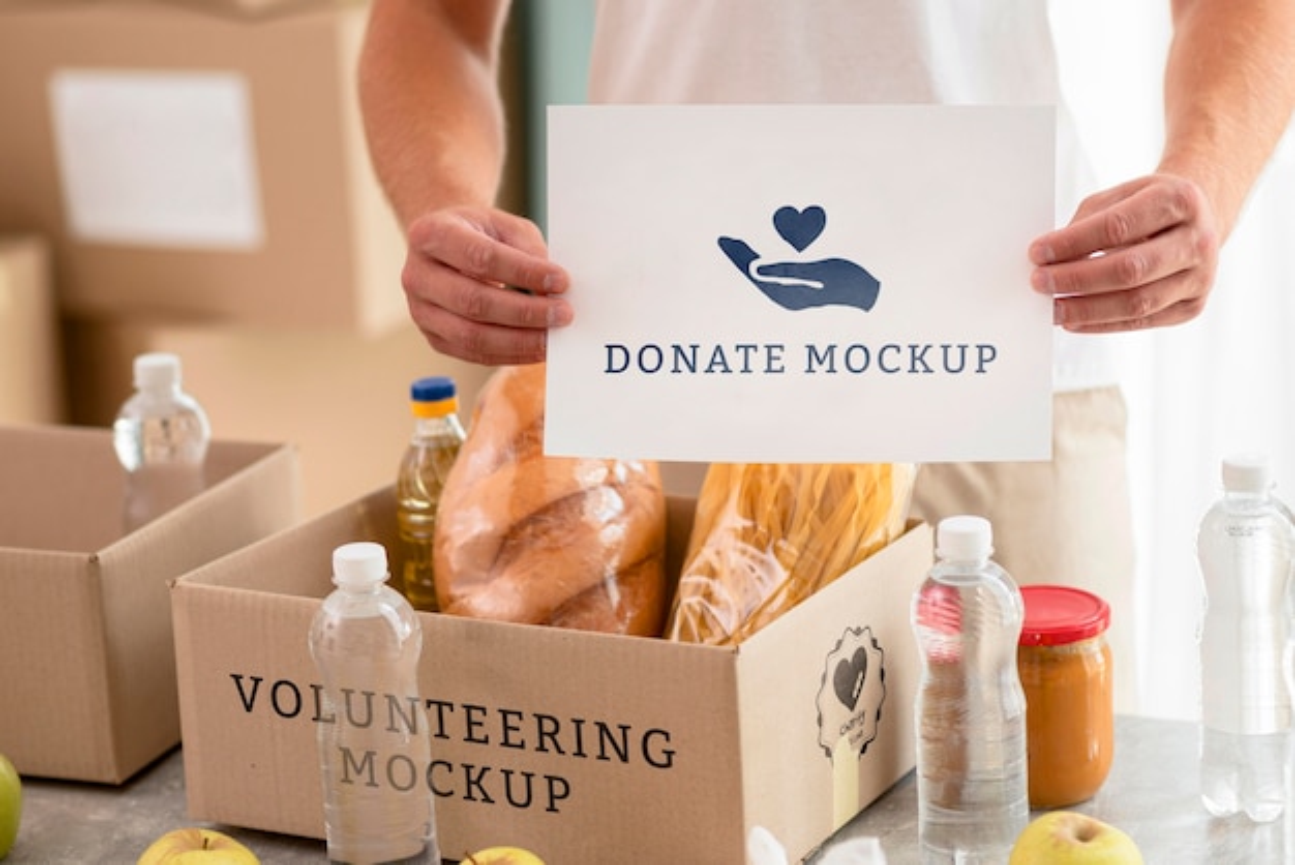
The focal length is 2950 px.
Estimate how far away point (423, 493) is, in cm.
192.6
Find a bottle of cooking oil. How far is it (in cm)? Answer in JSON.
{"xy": [425, 483], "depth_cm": 192.6}
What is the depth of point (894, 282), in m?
1.705
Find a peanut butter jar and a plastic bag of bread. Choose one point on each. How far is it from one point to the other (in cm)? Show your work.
Peanut butter jar: pixel (1066, 694), depth ≈ 174.5 cm
Plastic bag of bread: pixel (547, 524), depth ≈ 180.6 cm
Offset across the image ≈ 32.4 cm
Depth offset = 180.6 - 174.5 = 6.1 cm
Straight-line distance = √(offset across the image² + depth offset²) = √(32.4² + 6.1²) = 33.0 cm
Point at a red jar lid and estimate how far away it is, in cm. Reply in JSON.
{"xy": [1062, 615], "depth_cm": 176.3}
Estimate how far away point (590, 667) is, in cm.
167.1
